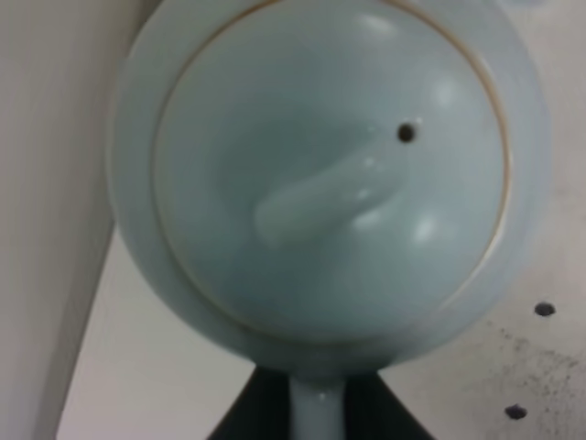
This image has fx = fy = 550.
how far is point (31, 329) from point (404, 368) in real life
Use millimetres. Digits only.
279
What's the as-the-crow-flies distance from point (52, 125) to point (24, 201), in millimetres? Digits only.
54
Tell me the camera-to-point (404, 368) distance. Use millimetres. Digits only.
337
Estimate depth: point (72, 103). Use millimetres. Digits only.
373
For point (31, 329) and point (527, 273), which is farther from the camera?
point (31, 329)
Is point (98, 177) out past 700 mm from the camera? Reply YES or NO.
NO
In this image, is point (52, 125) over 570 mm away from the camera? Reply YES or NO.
NO
